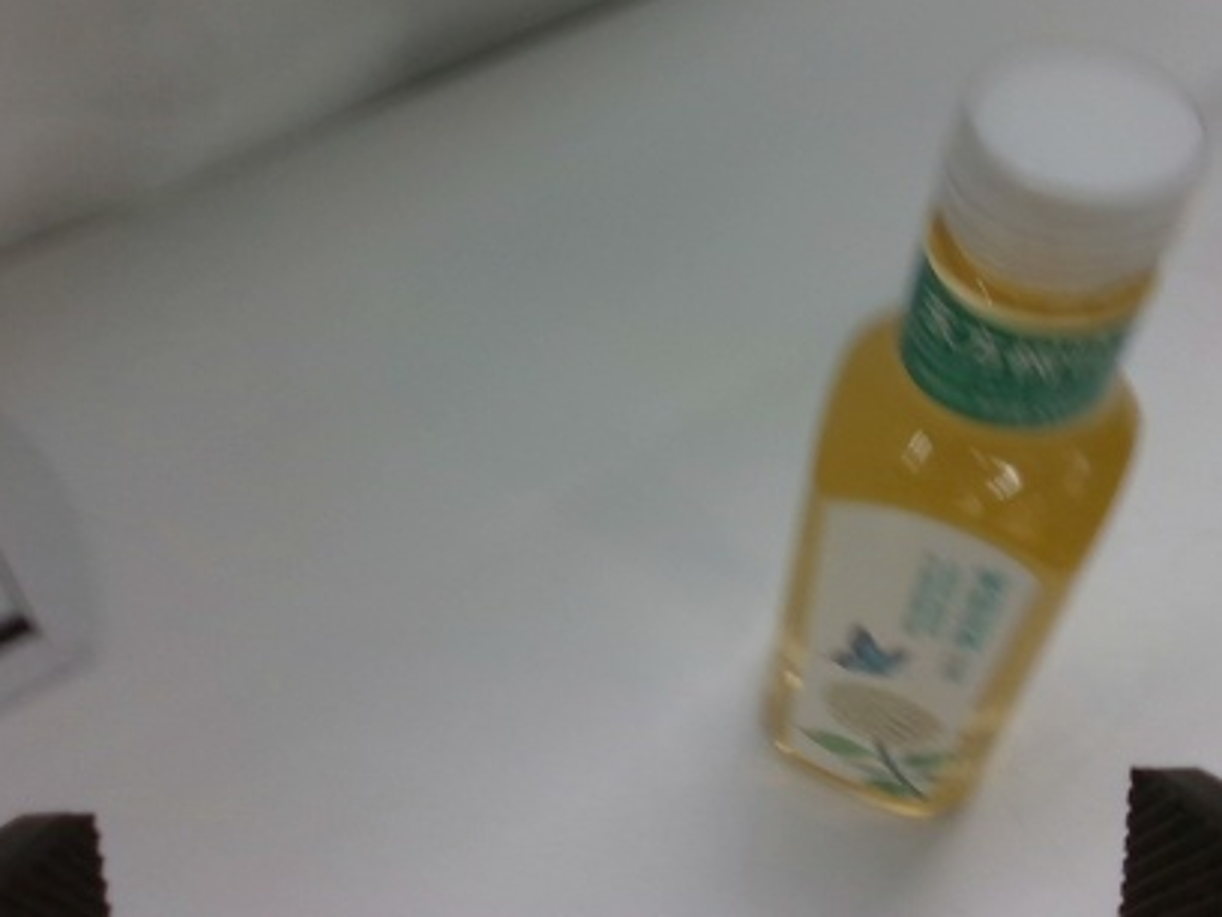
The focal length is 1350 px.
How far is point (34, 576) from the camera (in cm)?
37.1
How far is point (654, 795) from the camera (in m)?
0.334
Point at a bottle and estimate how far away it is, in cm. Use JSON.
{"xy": [980, 412], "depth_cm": 21.4}
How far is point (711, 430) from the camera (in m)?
0.395
